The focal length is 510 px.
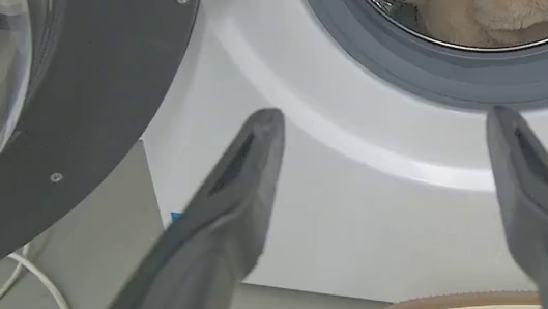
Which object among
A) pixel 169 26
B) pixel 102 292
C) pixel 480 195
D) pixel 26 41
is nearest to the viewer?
pixel 26 41

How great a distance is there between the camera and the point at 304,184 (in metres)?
0.513

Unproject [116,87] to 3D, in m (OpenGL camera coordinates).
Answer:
(-0.106, 0.047, -0.378)

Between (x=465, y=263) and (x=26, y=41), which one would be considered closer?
(x=26, y=41)

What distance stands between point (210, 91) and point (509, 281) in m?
0.370

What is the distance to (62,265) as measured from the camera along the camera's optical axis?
738 millimetres

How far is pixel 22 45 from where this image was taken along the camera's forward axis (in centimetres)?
26.4

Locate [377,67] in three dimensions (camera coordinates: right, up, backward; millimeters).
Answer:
(86, 73, -426)

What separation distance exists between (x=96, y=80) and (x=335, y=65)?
0.182 meters

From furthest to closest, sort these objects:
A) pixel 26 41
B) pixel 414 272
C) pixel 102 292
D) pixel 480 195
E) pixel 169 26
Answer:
pixel 102 292 > pixel 414 272 > pixel 480 195 > pixel 169 26 > pixel 26 41

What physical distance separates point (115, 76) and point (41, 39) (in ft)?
0.166

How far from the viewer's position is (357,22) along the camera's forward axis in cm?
40.6

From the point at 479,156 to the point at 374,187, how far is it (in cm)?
10.5

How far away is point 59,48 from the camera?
1.130 feet

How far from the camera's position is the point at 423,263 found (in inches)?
21.63

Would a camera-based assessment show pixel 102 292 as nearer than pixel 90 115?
No

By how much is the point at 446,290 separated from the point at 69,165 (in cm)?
40.3

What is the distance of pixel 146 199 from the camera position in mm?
793

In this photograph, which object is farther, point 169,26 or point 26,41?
point 169,26

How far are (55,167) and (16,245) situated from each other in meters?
0.069

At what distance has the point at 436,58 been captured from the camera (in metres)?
0.458

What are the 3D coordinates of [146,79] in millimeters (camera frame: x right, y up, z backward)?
(-88, 54, -384)

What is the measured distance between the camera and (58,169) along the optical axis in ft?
1.307
